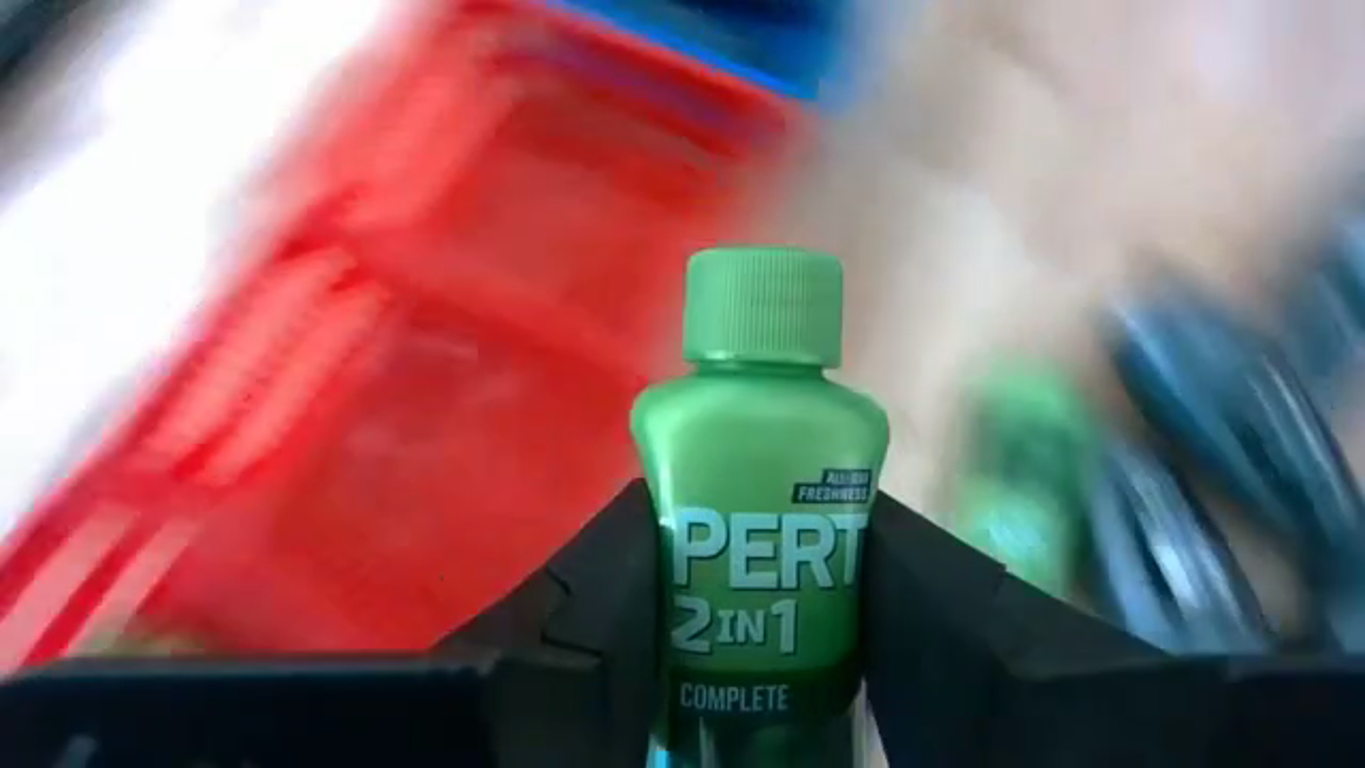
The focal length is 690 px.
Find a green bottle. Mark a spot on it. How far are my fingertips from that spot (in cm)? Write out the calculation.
Where the fingertips would meet: pixel (751, 513), depth ≈ 11.0 cm
Green bottle: pixel (760, 440), depth ≈ 8.5 cm
Ahead = object depth - fingertip depth = 8.5 - 11.0 = -2.5 cm
Right of the fingertips ≈ -0.1 cm
Down from the fingertips ≈ -1.3 cm
Straight-line distance = √(ahead² + right² + down²) = √((-2.5)² + (-0.1)² + (-1.3)²) = 2.8 cm
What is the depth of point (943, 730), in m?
0.069
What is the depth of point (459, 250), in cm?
29.5
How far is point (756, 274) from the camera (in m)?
0.091
